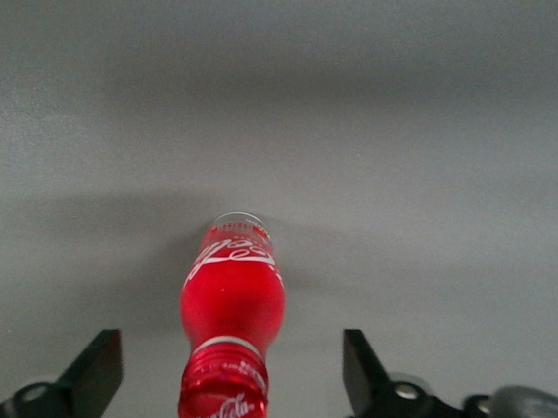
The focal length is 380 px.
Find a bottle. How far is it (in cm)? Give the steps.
Pixel: (232, 294)
Opposite edges: (184, 327), (278, 329)
Span in the image = sqrt((278 - 184)**2 + (329 - 327)**2) = 94 px
Physical span ~ 4.0 cm
Distance from the camera = focal length * physical span / span in the image = 380 * 4.0 / 94 = 16.2 cm
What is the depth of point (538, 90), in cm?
28.2
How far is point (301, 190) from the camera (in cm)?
28.7
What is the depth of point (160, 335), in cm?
30.0
